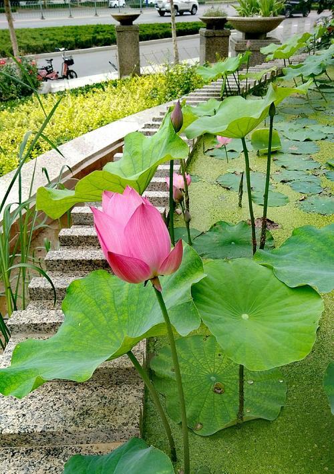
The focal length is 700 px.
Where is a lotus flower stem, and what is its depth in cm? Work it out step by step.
Location: (268, 176)
Opposite edges: (262, 248), (273, 102)
Size in pixels = √((273 - 262)² + (248 - 102)²) = 146 px
Physical size ≈ 44.1 cm
Distance from the camera = focal length × physical size / size in pixels = 700 × 44.1 / 146 = 211.4 cm
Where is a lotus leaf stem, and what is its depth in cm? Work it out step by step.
Location: (249, 196)
Opposite edges: (244, 137), (254, 252)
Size in pixels = √((254 - 244)² + (252 - 137)²) = 115 px
Physical size ≈ 34.5 cm
Distance from the camera = focal length × physical size / size in pixels = 700 × 34.5 / 115 = 210.0 cm
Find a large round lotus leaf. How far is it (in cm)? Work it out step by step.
Location: (215, 386)
Opposite edges: (151, 366), (280, 406)
Size in pixels = √((280 - 151)² + (406 - 366)²) = 135 px
Physical size ≈ 35.8 cm
Distance from the camera = focal length × physical size / size in pixels = 700 × 35.8 / 135 = 185.6 cm
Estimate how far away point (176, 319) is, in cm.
154.1
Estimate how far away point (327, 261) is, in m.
1.75
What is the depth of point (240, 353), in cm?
152.5
